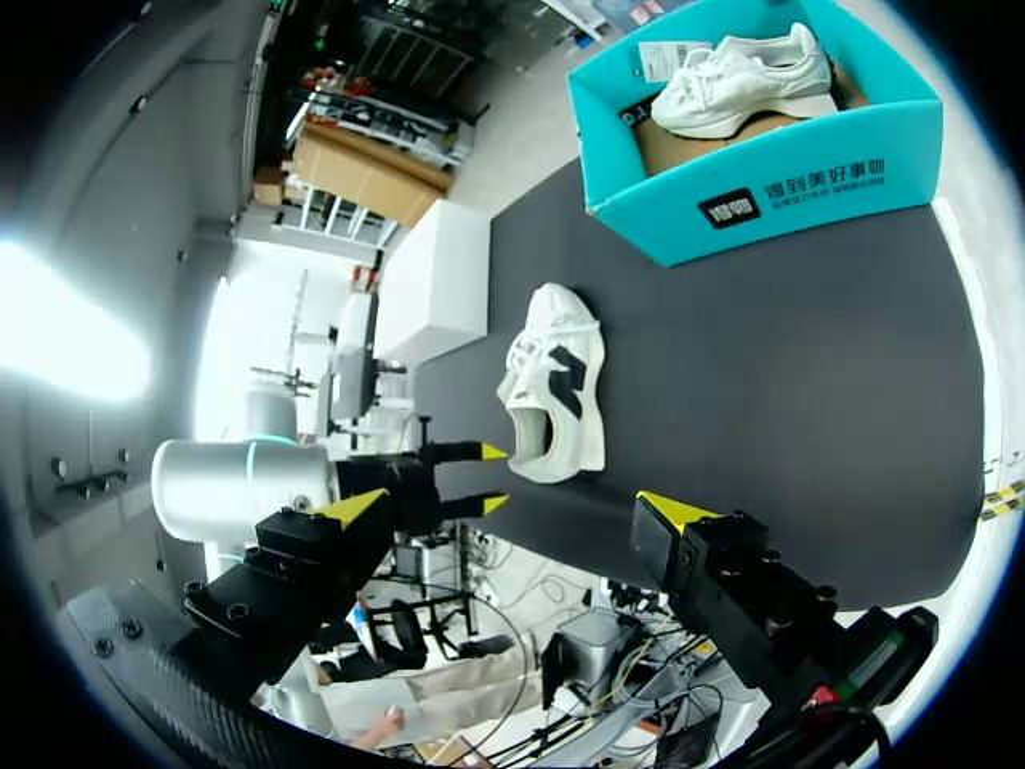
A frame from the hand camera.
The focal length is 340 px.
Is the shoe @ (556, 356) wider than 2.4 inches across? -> Yes.
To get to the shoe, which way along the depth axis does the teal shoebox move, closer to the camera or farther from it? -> Farther.
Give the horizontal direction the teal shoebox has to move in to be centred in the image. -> Left.
